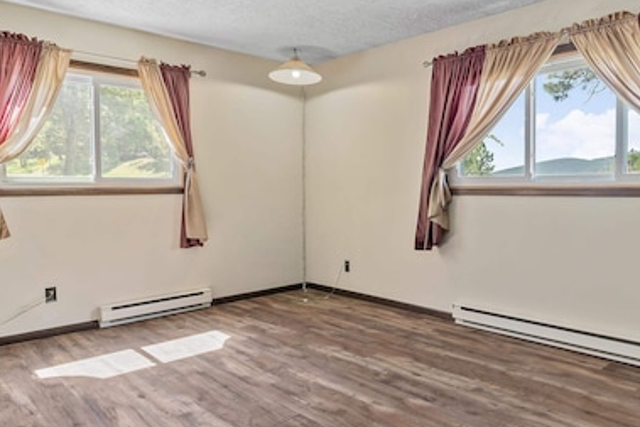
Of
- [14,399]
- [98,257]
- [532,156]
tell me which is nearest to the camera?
[14,399]

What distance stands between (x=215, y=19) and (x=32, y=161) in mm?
1822

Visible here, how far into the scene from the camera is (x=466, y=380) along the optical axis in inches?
116

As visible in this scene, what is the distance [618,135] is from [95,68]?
417cm

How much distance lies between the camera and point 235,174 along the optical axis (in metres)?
5.23

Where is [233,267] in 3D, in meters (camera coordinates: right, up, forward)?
(-0.86, -0.56, 5.26)

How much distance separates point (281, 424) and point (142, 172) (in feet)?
9.77

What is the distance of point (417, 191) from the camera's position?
14.7 ft

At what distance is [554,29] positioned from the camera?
134 inches

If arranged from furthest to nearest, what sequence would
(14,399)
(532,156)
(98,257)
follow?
1. (98,257)
2. (532,156)
3. (14,399)

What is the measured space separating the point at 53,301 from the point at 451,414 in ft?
10.9

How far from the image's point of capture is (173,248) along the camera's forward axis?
484cm

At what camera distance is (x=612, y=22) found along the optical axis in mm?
3009

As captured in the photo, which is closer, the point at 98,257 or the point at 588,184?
the point at 588,184

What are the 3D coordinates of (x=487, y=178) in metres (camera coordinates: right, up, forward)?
(1.42, 0.30, 3.97)

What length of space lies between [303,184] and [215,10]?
2.29 meters

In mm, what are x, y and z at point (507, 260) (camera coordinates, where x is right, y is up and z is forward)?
(1517, -380, 3771)

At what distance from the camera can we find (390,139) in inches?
186

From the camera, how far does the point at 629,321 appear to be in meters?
3.06

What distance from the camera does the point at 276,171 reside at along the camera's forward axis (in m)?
5.54

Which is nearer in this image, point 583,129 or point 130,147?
point 583,129

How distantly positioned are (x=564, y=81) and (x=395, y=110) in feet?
5.36
